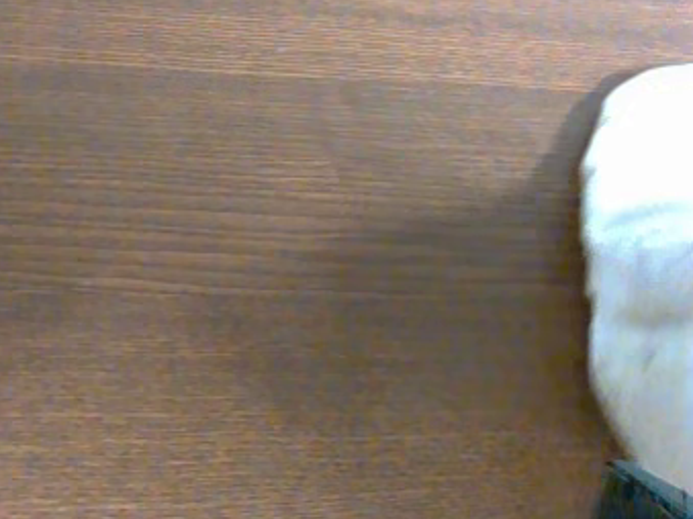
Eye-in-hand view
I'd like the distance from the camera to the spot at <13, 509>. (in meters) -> Maybe 0.204 meters.
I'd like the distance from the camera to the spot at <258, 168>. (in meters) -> Maybe 0.277 meters.
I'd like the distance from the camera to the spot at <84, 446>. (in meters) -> Maybe 0.217 meters.
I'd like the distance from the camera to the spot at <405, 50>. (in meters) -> Maybe 0.321 meters.
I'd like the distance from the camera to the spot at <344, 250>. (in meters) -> Maybe 0.270 meters.
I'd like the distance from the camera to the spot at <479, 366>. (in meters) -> Maybe 0.260 meters.
